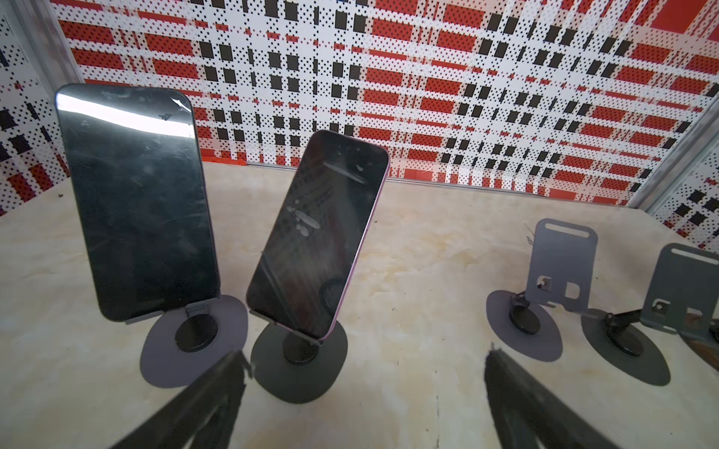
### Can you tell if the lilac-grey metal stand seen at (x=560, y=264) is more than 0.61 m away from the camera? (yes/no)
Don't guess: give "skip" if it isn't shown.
no

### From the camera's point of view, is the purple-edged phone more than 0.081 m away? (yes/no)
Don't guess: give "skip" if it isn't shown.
yes

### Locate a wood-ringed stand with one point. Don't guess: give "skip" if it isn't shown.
skip

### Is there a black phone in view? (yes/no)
yes

